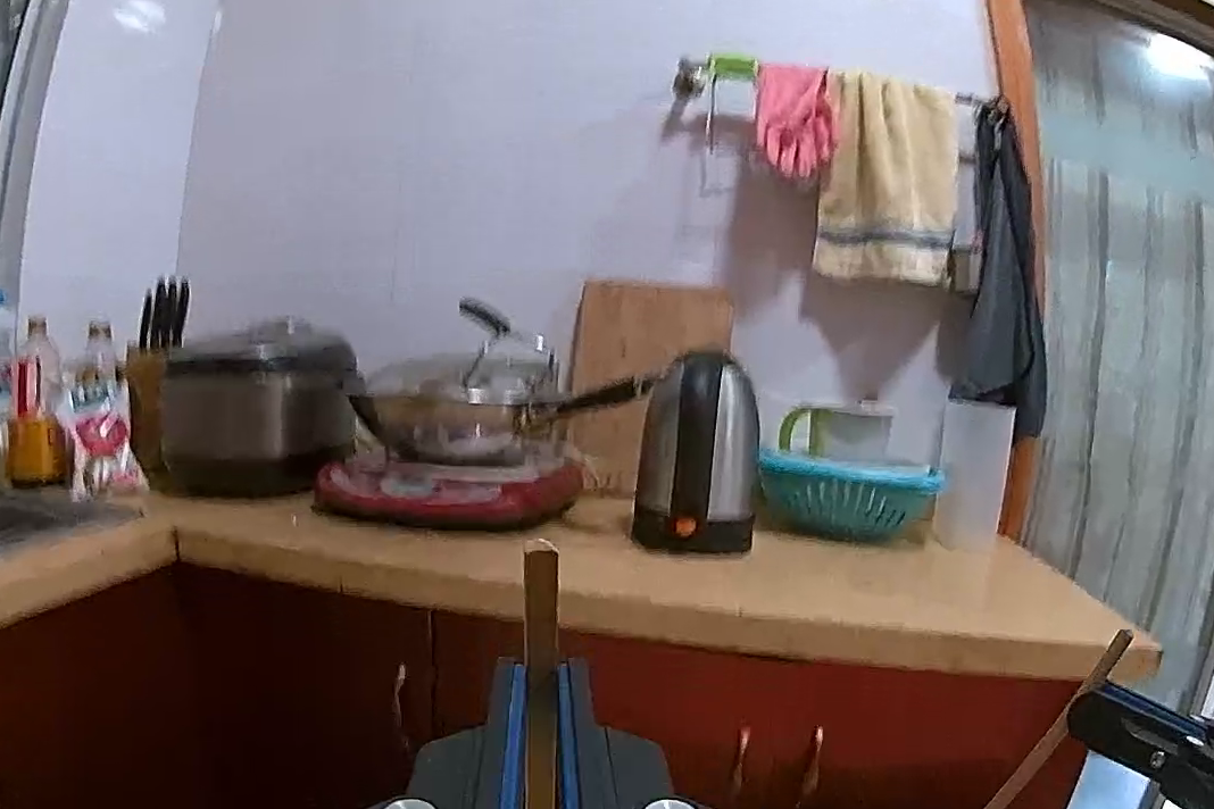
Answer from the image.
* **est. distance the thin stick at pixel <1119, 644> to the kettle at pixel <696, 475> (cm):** 59
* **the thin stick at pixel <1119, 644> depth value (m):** 0.17
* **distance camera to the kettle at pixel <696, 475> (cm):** 75
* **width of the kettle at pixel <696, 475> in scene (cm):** 14
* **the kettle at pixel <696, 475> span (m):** 0.22
